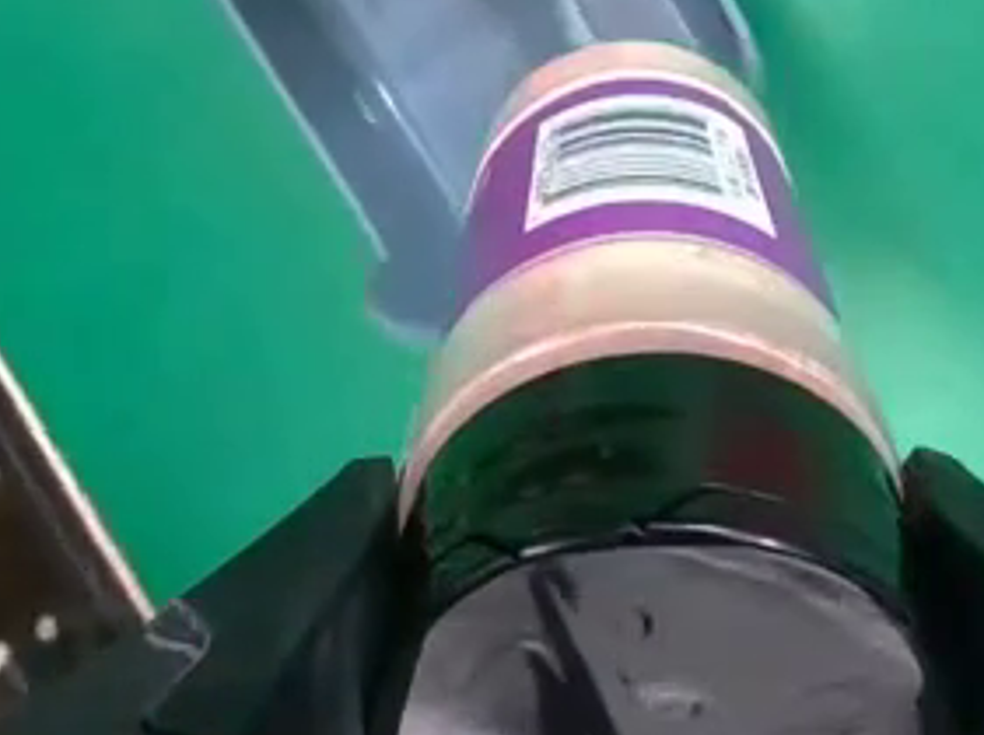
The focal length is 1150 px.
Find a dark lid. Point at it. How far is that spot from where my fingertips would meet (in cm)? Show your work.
Where the fingertips would meet: pixel (664, 522), depth ≈ 10.9 cm
Dark lid: pixel (646, 701), depth ≈ 8.5 cm
Forward = object depth − fingertip depth = 8.5 − 10.9 = -2.4 cm
Right of the fingertips ≈ -0.4 cm
Down from the fingertips ≈ 0.9 cm
Distance = √(forward² + right² + down²) = √((-2.4)² + (-0.4)² + 0.9²) = 2.6 cm
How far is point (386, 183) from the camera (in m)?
0.28
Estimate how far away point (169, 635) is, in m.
0.07
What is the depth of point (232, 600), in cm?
7.6
